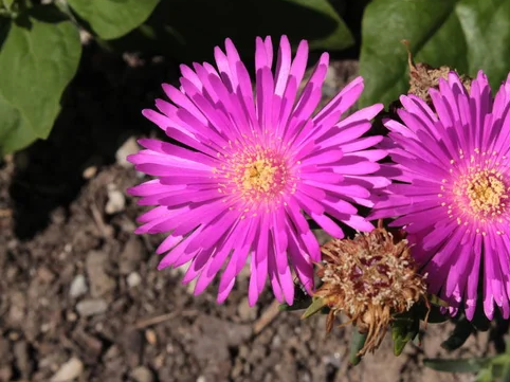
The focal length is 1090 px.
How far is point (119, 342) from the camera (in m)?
0.31
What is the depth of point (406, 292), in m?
0.19
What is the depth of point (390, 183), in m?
0.20
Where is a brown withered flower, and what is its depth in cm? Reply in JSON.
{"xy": [369, 283], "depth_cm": 19.4}
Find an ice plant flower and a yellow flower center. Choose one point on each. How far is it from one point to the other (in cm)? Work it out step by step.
Ice plant flower: at (255, 169), depth ≈ 21.5 cm
Yellow flower center: at (487, 193), depth ≈ 21.1 cm
Gap in the image plane ≈ 4.5 cm
Depth gap = 21.5 − 21.1 = 0.4 cm
Straight-line distance = √(gap in the image plane² + depth gap²) = √(4.5² + 0.4²) = 4.5 cm
